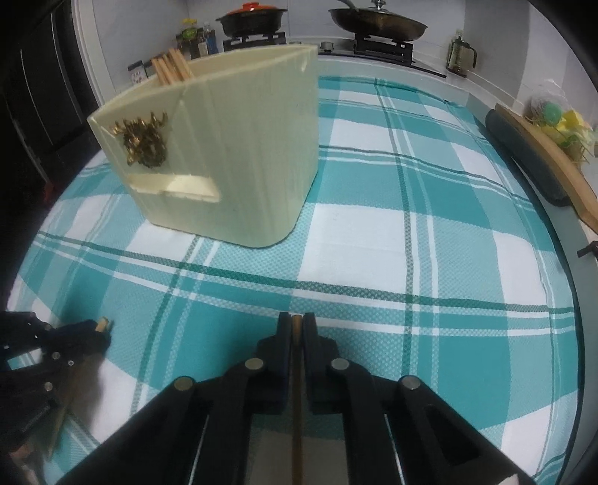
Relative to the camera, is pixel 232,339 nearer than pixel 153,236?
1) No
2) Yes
2

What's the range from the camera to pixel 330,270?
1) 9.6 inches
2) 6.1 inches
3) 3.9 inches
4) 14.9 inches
2

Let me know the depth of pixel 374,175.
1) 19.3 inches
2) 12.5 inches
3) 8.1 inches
3

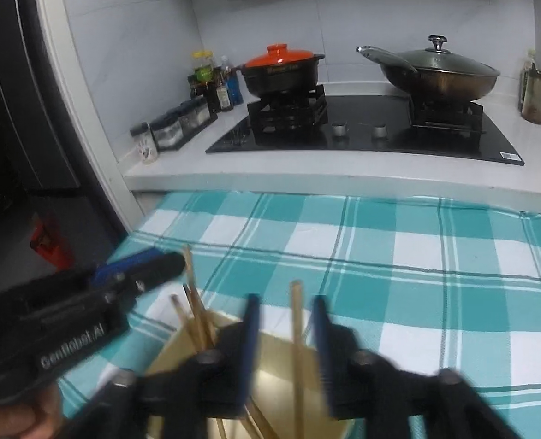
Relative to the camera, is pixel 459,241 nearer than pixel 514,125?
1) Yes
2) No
1

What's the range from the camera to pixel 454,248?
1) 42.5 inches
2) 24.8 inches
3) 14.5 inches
3

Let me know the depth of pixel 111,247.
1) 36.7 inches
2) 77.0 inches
1

